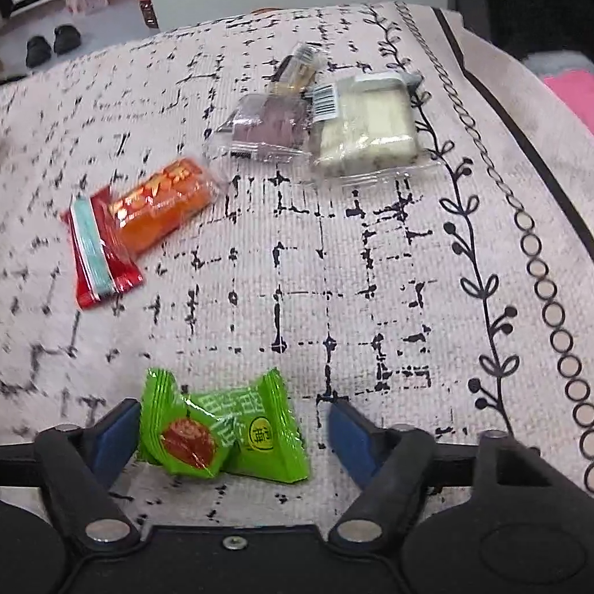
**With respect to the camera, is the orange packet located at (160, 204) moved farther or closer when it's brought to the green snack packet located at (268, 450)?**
closer

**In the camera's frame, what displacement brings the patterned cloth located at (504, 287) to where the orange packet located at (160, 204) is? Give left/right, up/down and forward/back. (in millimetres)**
143 millimetres to the left, 40 millimetres up and 47 millimetres forward

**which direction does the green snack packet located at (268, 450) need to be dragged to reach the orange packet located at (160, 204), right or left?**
left

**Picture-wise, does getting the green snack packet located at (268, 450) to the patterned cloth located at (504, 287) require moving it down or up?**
up

